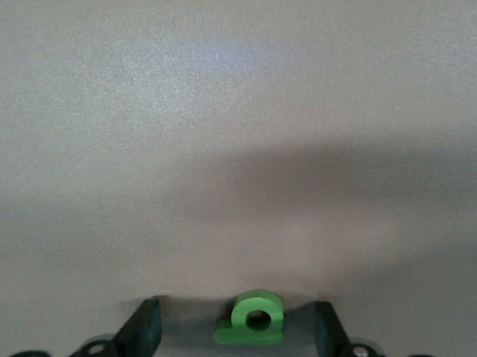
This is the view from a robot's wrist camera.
### Sideways adjustment for the olive-green letter located at (256,320), in cm? Use a full sentence.
The lateral offset of the olive-green letter located at (256,320) from the gripper fingertips is 0.9 cm right.

